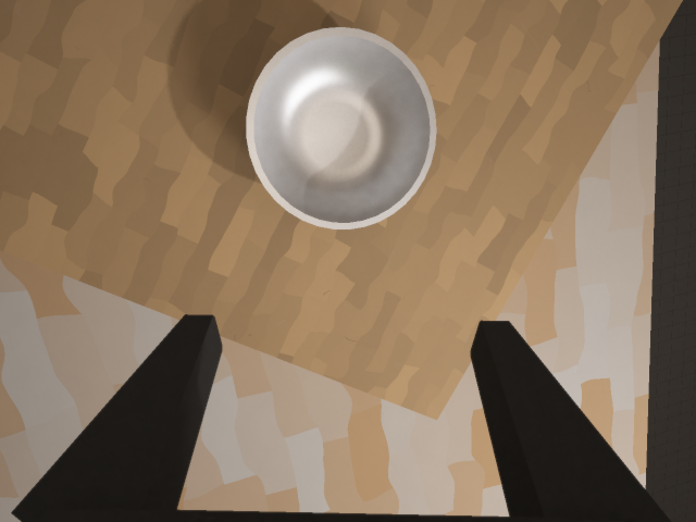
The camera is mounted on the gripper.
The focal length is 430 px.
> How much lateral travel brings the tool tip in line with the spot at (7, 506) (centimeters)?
Roughly 17.2 cm to the left for the spot at (7, 506).
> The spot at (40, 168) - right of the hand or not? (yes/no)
no
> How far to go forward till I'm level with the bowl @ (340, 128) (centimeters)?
12.7 cm in the pointing direction.
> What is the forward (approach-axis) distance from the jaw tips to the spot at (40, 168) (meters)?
Something like 0.097 m.
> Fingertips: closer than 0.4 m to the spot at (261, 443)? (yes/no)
yes
